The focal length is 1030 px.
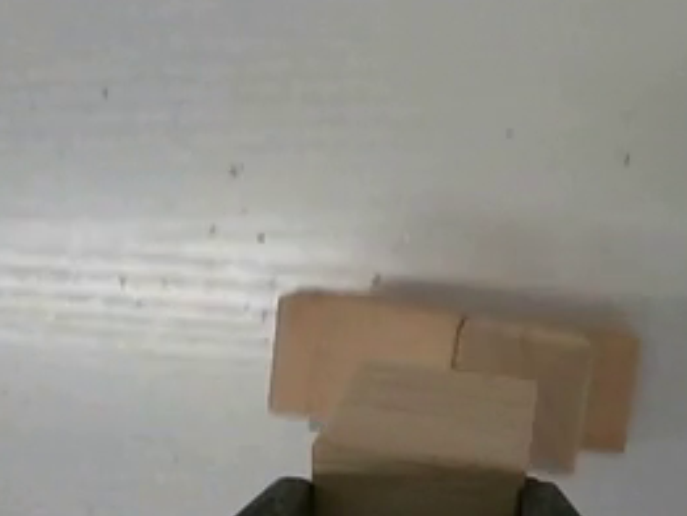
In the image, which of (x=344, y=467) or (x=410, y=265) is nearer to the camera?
(x=344, y=467)

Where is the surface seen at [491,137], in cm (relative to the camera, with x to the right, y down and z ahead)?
(3.8, -3.0, 26.2)

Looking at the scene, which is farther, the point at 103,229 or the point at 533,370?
the point at 103,229

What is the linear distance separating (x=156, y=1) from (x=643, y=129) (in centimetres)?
12.7

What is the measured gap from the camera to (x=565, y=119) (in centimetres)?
25.9

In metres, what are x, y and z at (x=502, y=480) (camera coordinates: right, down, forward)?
(0.022, 0.031, 0.138)

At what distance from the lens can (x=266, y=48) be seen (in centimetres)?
27.1

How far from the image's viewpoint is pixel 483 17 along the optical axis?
0.262m

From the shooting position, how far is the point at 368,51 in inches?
10.50

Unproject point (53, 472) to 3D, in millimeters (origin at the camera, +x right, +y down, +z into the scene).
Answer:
(-78, 58, 283)

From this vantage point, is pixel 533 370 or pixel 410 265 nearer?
pixel 533 370

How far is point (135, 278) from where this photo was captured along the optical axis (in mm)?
278

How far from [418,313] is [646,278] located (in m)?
0.064

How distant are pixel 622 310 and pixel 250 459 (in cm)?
10.5

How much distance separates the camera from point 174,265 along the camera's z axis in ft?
0.907

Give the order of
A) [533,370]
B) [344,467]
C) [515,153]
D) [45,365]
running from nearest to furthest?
[344,467]
[533,370]
[515,153]
[45,365]

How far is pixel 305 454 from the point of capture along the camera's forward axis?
0.272 meters

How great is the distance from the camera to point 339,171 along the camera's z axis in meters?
0.269

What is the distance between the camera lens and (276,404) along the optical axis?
0.258m

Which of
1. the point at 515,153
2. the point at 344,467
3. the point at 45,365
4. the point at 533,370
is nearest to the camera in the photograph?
the point at 344,467

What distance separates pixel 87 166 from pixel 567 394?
0.140 metres

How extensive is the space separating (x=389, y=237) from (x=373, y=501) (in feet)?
0.430
